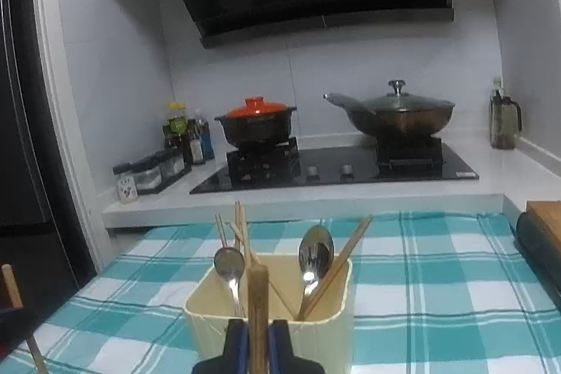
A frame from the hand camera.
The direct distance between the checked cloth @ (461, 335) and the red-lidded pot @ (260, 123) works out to 0.78 metres.
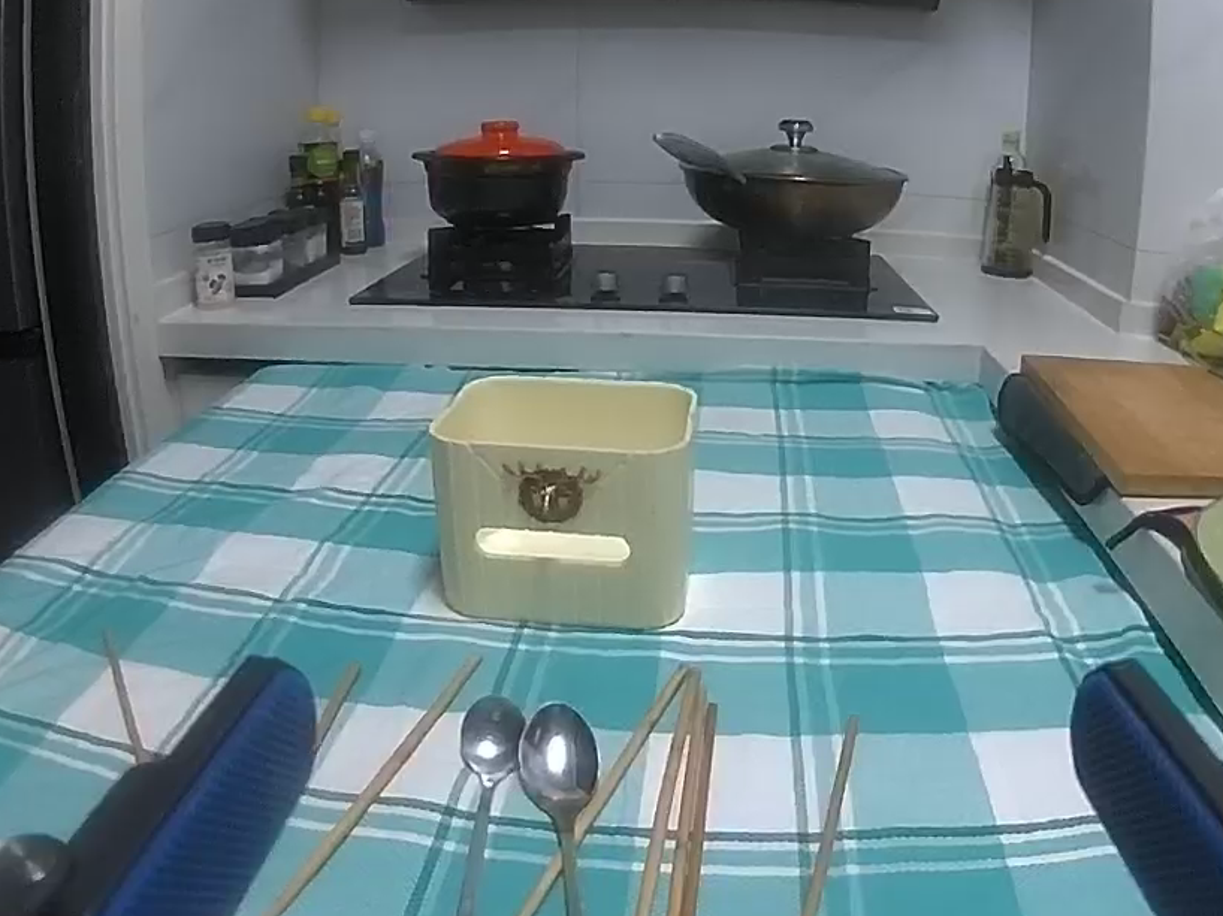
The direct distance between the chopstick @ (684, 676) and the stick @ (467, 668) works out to 0.13 metres.
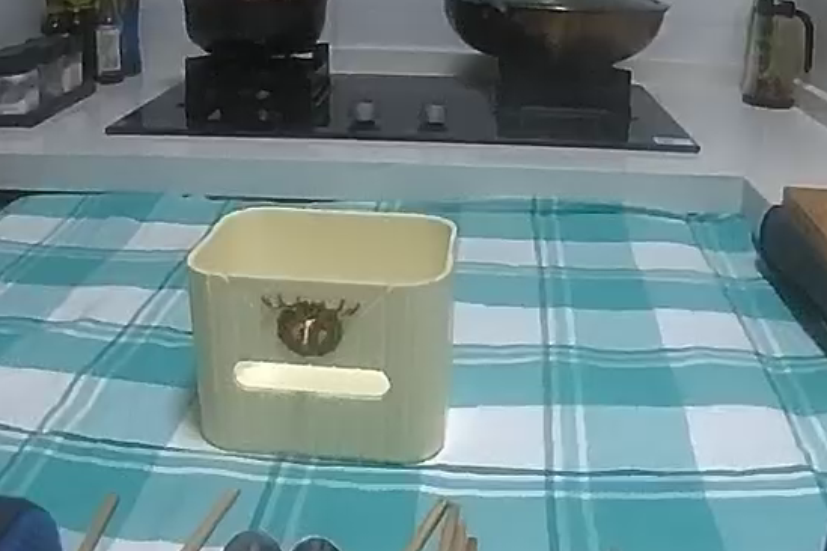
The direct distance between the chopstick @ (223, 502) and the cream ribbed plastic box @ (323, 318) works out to 0.12 metres.
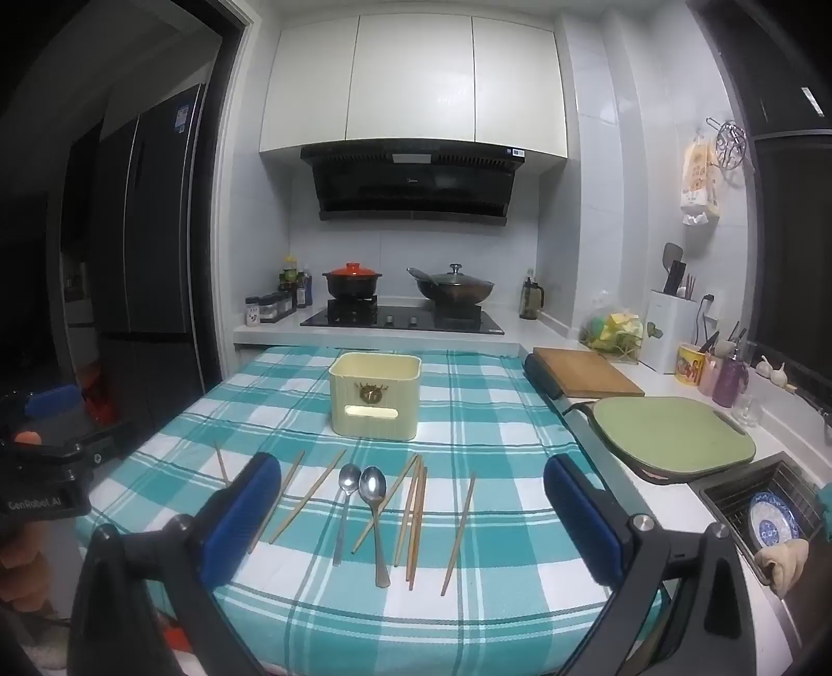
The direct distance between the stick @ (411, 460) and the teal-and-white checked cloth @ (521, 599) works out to 0.30 metres.
